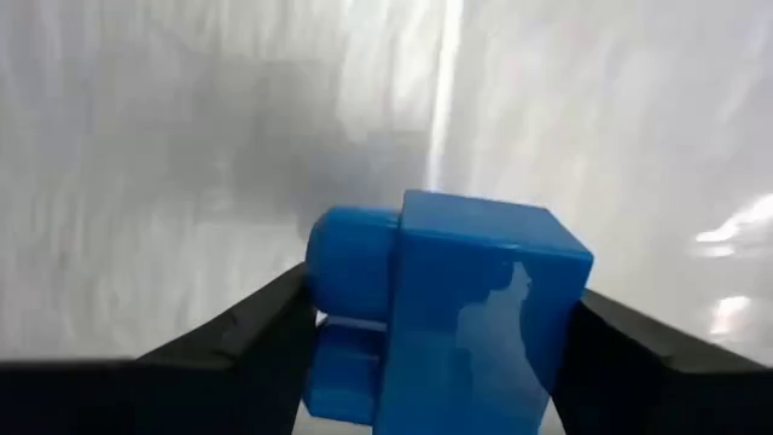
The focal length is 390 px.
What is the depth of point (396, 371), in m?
0.088
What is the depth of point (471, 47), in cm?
15.4
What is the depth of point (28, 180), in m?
0.137
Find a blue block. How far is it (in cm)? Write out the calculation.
Location: (481, 271)
Opposite edges: (333, 312), (568, 312)
Apparent size = 568 − 333 = 235 px
True size ≈ 5.1 cm
Depth = focal length × true size / apparent size = 390 × 5.1 / 235 = 8.5 cm
